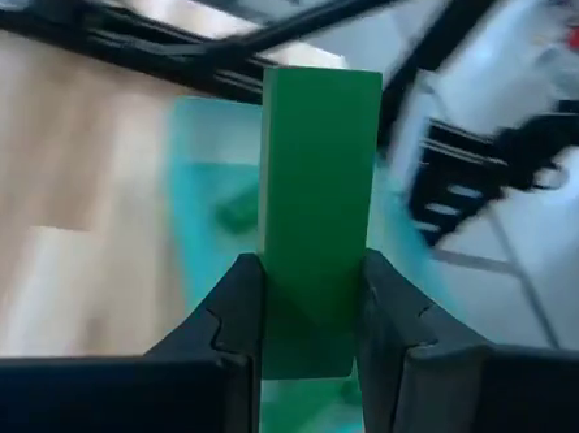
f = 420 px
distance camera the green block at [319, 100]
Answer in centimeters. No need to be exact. About 9 cm.
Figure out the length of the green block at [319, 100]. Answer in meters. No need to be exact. About 0.07 m.
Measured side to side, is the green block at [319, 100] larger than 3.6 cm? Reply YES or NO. NO.
